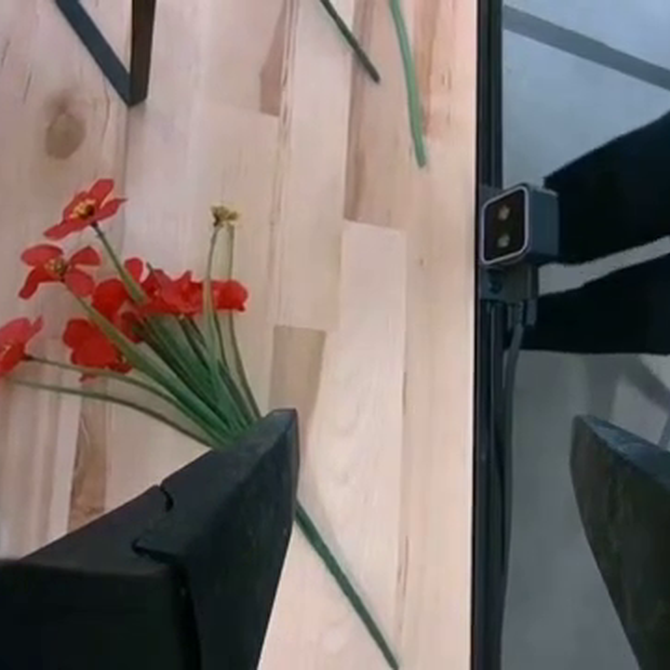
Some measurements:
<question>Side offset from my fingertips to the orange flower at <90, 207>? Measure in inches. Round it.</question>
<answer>left 5in</answer>
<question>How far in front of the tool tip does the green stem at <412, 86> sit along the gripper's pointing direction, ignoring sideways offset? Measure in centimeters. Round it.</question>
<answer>about 34cm</answer>
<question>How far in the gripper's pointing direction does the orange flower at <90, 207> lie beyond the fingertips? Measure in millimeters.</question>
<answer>about 166mm</answer>
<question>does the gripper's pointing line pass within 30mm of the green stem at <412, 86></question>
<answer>no</answer>
